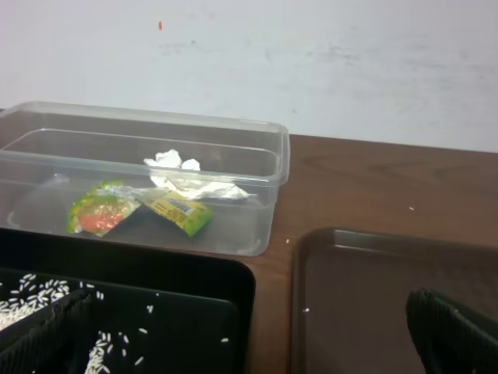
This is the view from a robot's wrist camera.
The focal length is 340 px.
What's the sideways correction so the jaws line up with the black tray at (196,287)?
Left: 4.6 cm
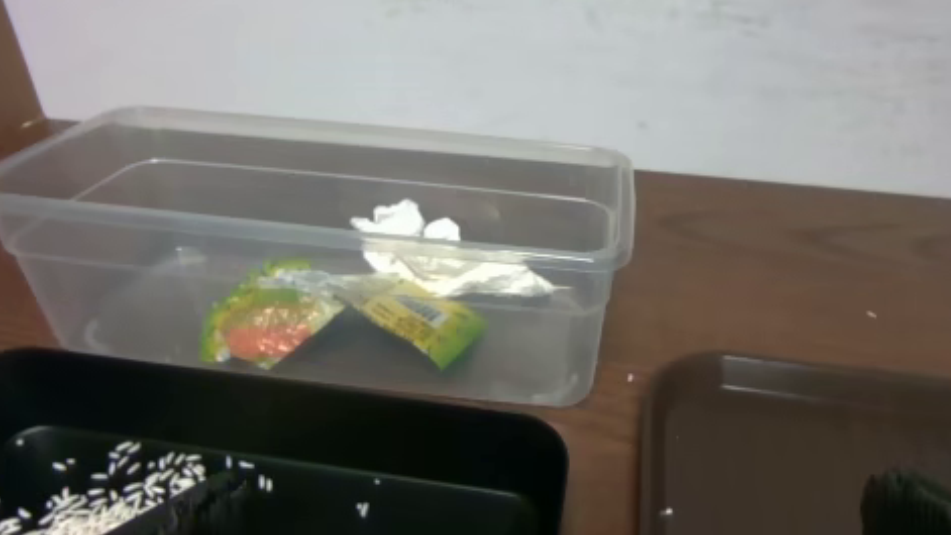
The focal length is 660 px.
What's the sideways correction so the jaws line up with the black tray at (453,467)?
Left: 4.6 cm
